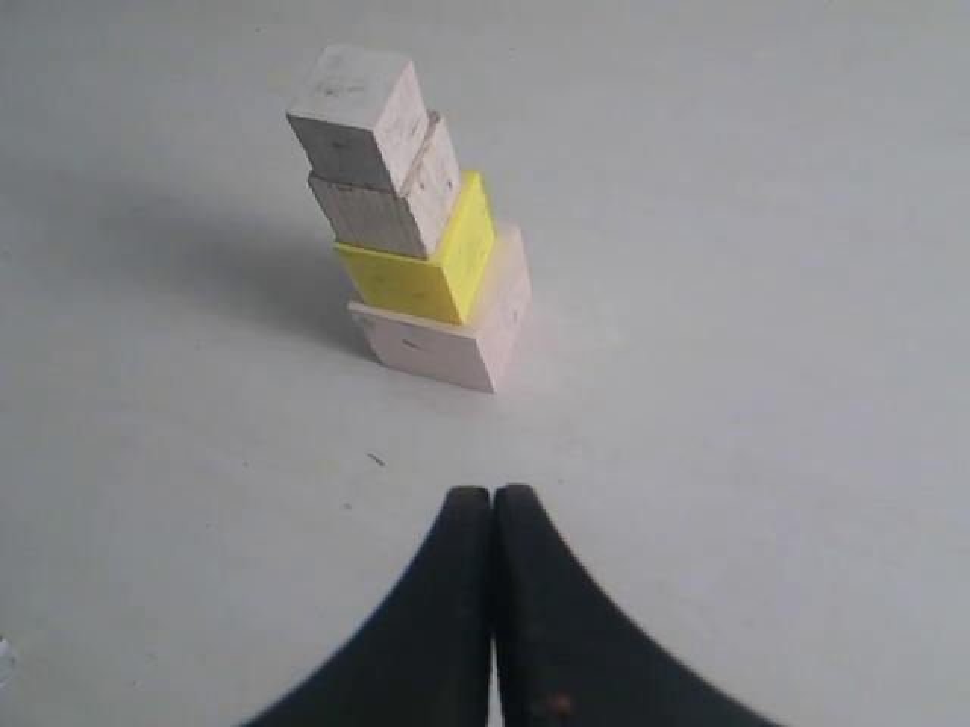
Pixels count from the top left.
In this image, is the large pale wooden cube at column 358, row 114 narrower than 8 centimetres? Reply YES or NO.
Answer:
YES
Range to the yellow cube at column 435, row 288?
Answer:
About 38.0 centimetres
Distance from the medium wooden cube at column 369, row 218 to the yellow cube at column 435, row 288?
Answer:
About 5.6 centimetres
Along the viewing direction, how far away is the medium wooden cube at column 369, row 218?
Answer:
About 34.2 centimetres
